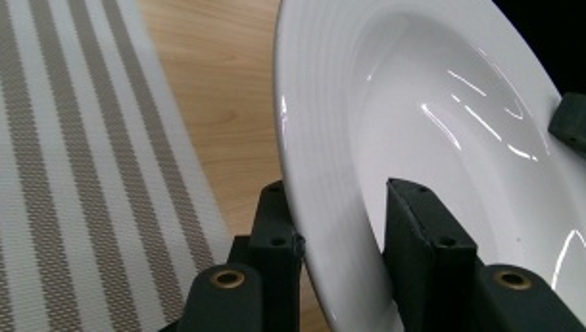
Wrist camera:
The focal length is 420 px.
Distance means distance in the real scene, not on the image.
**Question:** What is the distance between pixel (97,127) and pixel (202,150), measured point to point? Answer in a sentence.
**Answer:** In the real scene, pixel (97,127) and pixel (202,150) are separated by 62 mm, point to point.

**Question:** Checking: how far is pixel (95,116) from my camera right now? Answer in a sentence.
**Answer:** Pixel (95,116) is at a depth of 240 mm.

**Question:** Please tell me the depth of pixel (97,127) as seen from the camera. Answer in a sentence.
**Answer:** In this image, the depth of pixel (97,127) is roughly 237 mm.

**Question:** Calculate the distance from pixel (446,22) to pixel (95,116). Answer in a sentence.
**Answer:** Pixel (446,22) and pixel (95,116) sit about 191 mm from each other.

